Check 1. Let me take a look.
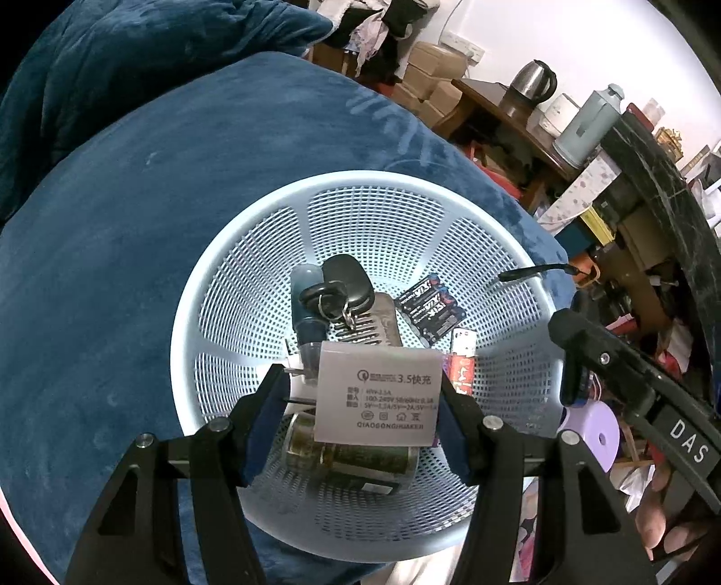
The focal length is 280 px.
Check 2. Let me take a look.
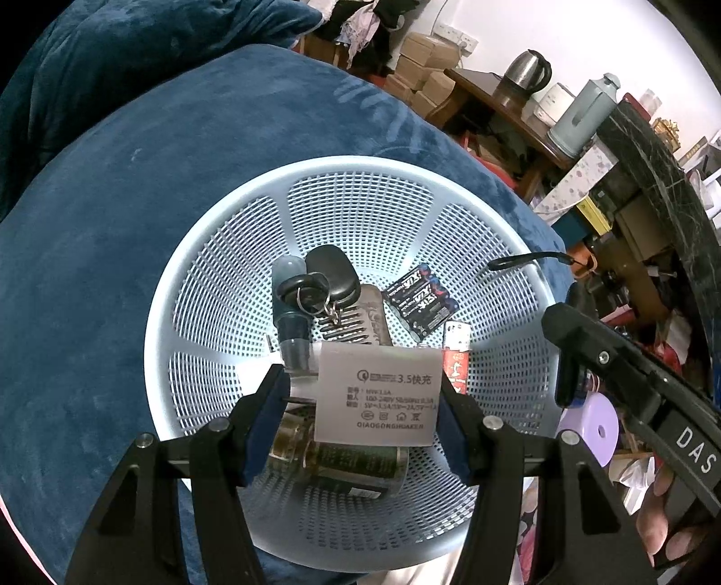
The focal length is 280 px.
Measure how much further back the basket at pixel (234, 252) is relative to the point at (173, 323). About 4.2 cm.
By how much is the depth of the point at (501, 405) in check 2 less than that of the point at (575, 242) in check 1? 54.5 cm.
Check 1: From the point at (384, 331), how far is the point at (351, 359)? About 12.3 cm.
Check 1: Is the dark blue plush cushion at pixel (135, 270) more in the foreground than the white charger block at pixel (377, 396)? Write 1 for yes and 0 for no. 0
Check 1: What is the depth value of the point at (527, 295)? About 18.8 cm.
